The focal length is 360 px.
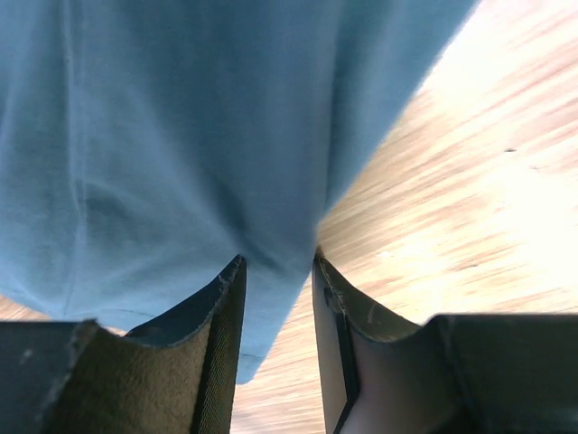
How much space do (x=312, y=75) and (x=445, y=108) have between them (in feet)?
0.127

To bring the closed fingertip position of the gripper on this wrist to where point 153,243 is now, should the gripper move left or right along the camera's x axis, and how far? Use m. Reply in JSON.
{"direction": "left", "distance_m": 0.054}

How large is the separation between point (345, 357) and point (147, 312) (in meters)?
0.148

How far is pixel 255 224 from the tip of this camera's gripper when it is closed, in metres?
0.024

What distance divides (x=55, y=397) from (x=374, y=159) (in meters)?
0.101

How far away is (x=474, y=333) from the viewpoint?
0.034m

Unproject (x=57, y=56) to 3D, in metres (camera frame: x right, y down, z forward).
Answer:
(-0.067, -0.047, 0.101)

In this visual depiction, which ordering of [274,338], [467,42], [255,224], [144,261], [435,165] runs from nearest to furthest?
[467,42], [435,165], [255,224], [144,261], [274,338]

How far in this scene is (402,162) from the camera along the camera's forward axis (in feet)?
0.367

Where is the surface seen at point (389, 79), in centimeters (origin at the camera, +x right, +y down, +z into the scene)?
(2.6, -3.7, 9.3)

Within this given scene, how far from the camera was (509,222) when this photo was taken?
0.402ft

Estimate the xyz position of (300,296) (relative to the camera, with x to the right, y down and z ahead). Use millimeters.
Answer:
(5, 37, 169)

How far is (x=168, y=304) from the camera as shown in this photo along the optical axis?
18.1 cm

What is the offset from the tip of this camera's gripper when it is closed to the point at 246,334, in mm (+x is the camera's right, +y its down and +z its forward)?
(-20, 44, 41)

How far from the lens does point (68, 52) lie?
0.100 metres

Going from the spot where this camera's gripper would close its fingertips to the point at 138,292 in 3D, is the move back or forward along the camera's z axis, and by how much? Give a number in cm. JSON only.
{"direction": "forward", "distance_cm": 2.5}

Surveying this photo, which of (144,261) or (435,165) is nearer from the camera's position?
(435,165)

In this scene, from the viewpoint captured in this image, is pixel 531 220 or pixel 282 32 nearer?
pixel 282 32

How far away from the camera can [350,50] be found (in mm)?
89

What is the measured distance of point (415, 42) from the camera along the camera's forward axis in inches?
3.42

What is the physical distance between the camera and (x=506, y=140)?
10.3cm

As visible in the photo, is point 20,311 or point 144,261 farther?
point 20,311

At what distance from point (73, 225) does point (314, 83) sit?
0.385 ft

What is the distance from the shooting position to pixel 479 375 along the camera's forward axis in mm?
31

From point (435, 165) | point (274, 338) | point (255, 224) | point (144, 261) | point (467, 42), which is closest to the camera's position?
point (467, 42)

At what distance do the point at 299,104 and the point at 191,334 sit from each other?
6.7 cm
